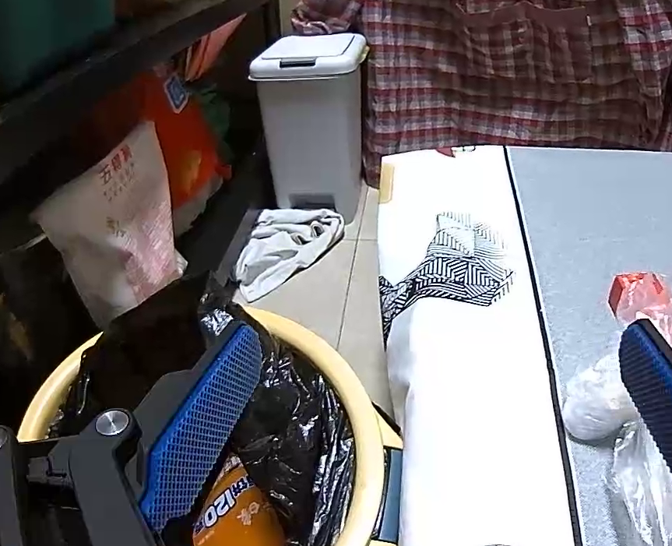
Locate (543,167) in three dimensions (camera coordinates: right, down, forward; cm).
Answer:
(22.5, -11.3, 47.7)

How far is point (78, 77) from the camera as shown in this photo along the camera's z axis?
0.380 m

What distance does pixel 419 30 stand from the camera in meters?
0.899

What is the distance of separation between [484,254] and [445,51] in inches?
28.53

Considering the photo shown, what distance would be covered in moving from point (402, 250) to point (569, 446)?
210mm

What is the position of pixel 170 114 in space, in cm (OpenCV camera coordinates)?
(-26.8, -23.1, 69.0)

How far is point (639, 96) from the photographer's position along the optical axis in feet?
2.224

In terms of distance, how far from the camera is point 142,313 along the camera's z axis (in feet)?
1.195

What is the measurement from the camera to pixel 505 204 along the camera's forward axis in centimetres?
42.8

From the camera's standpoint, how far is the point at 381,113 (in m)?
0.973

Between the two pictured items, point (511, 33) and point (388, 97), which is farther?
point (388, 97)

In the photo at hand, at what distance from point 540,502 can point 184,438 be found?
0.202 meters

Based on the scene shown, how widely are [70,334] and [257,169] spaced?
21.68 inches

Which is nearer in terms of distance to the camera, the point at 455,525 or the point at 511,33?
the point at 455,525

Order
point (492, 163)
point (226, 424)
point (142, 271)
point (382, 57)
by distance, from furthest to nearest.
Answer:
point (382, 57) > point (142, 271) > point (492, 163) > point (226, 424)

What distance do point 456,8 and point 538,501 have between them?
909 mm

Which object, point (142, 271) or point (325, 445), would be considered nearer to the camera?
point (325, 445)

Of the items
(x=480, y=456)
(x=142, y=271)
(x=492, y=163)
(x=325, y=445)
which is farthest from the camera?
(x=142, y=271)

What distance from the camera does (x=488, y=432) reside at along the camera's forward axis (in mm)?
251

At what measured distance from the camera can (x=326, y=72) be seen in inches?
29.61

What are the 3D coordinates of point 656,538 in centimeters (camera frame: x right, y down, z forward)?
(15.1, 14.9, 18.1)

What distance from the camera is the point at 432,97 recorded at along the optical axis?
3.231 feet

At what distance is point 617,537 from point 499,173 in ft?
1.243
